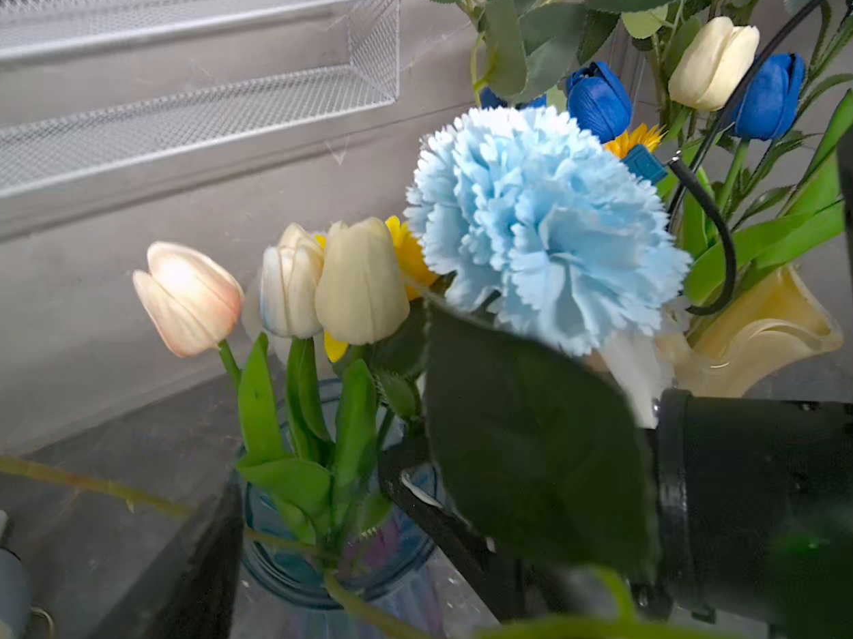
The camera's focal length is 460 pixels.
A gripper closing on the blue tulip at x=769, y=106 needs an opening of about 2.8 centimetres.
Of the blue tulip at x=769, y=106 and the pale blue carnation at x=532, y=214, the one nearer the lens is the pale blue carnation.
